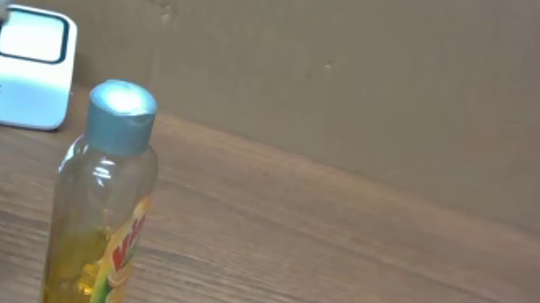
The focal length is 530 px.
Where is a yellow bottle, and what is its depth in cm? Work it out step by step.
Location: (108, 168)
Edges: (53, 221), (136, 242)
Apparent span = √((136 − 53)² + (242 − 221)²) = 86 px
Actual span ≈ 4.1 cm
Distance = focal length × actual span / apparent span = 530 × 4.1 / 86 = 25.3 cm
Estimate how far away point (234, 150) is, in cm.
60.4
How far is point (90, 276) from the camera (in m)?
0.257
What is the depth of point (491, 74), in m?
0.556
